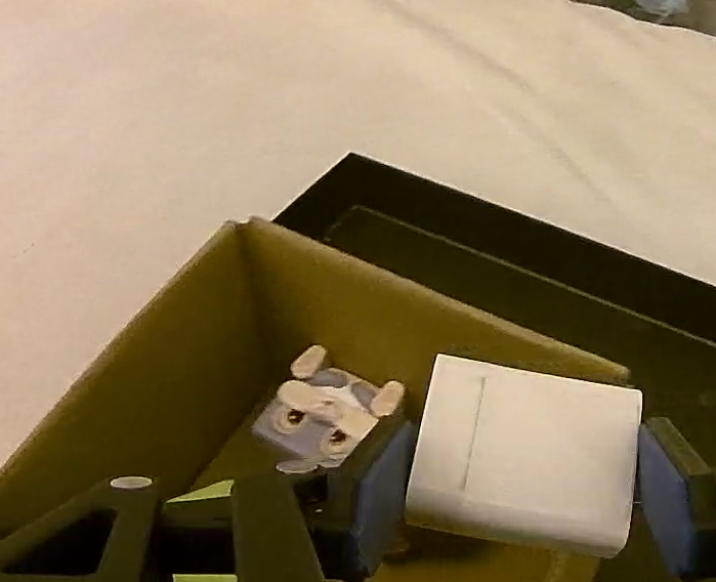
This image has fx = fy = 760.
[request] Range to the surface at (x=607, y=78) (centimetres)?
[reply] Estimated at 48.0 centimetres.
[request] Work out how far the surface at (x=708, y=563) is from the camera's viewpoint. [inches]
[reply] 3.4 inches.
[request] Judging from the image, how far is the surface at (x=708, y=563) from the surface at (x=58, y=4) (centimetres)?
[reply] Roughly 67.0 centimetres.
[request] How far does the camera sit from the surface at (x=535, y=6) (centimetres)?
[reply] 54.4 centimetres from the camera.
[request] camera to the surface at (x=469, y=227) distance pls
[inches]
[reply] I'd say 15.0 inches.
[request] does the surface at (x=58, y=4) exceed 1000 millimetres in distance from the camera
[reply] Nope.
